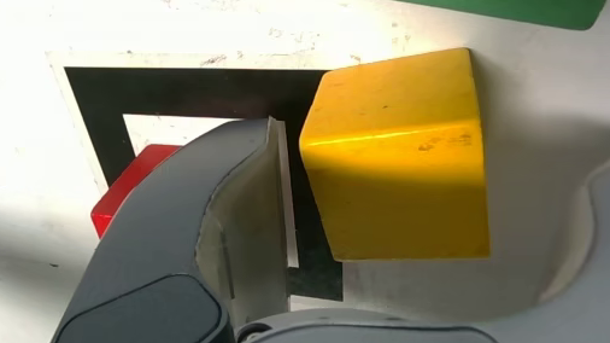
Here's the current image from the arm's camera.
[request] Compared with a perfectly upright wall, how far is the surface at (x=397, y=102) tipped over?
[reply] 1°.
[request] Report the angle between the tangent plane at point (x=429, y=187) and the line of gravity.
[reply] 85°.
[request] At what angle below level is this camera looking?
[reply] 52°.
